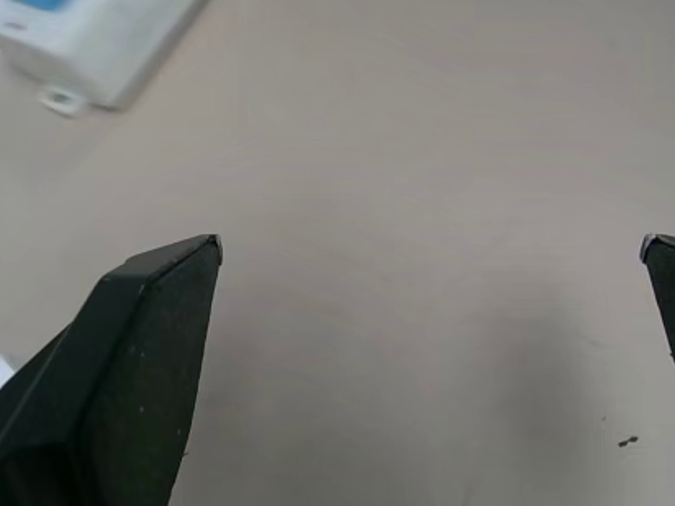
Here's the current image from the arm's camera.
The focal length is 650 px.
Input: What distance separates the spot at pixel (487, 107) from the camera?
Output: 0.187 meters
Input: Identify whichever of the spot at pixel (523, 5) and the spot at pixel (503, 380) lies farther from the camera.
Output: The spot at pixel (523, 5)
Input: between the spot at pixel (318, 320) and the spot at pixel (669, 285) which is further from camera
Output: The spot at pixel (318, 320)
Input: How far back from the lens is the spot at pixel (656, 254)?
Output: 0.099 meters
